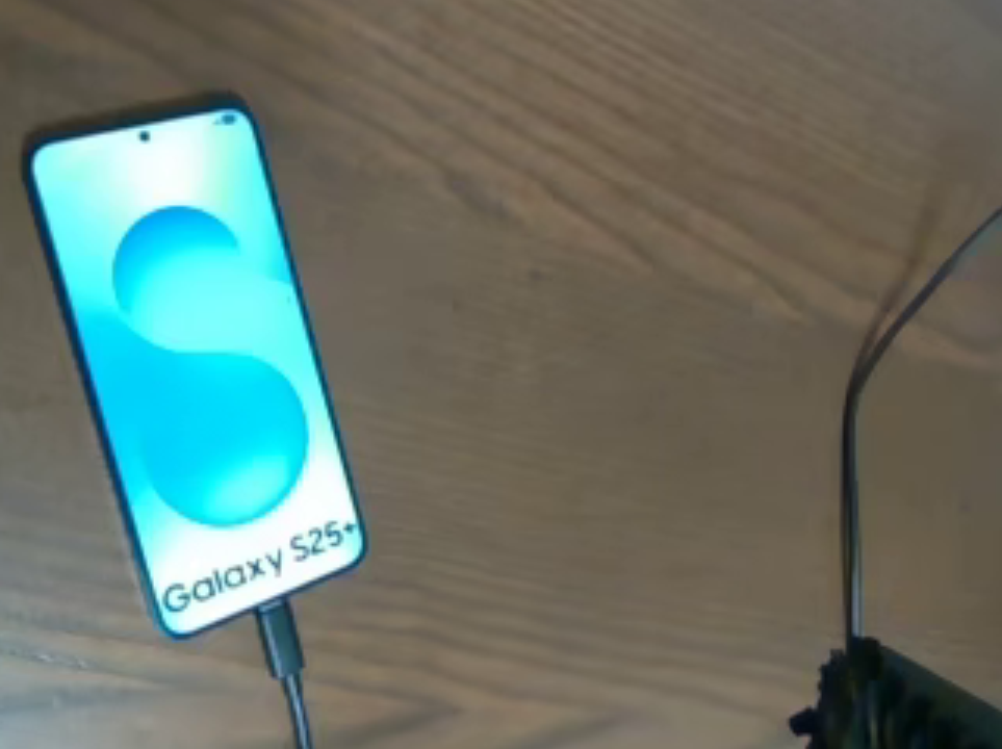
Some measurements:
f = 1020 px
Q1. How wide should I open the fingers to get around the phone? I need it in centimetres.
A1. The width of the phone is 7.2cm.

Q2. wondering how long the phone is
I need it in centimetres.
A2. Lengthwise, the phone comes in at around 16.0cm.

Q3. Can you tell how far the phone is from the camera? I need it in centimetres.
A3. Seen from the camera, the phone lies at a depth of 30.9cm.

